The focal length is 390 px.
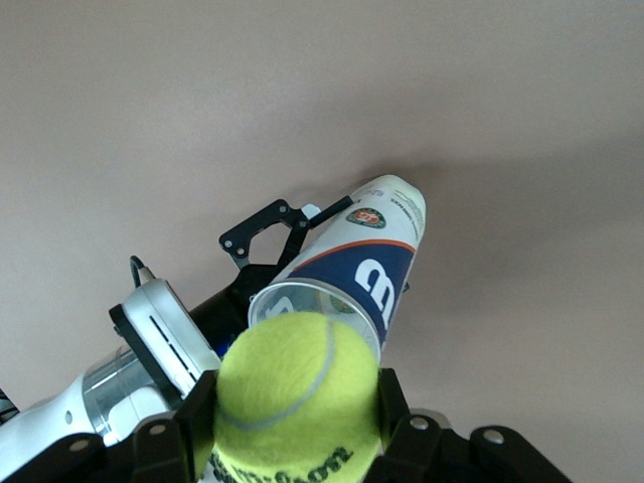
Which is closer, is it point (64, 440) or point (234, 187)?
point (64, 440)

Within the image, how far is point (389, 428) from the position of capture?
0.393ft

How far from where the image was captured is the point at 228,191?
1.505 ft

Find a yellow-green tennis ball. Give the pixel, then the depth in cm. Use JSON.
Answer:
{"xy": [295, 388], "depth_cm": 12.4}

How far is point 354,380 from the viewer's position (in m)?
0.13

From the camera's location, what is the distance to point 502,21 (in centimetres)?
29.0

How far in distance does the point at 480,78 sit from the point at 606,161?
0.390ft

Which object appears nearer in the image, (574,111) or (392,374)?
(392,374)

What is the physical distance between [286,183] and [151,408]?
0.26 m

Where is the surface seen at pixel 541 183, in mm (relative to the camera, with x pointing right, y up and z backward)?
(186, 51, -330)

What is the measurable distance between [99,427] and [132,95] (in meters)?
0.36

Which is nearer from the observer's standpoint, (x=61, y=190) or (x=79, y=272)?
(x=61, y=190)

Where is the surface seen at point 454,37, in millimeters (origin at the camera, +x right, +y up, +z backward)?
(103, 163, -306)

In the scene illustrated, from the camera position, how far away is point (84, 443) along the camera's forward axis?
0.10 metres

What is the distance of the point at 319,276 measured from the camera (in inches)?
8.07

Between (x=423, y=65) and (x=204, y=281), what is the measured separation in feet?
1.29

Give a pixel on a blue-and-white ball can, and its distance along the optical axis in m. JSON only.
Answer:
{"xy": [354, 271], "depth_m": 0.215}

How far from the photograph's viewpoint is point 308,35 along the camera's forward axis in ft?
1.13

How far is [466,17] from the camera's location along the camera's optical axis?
297 millimetres
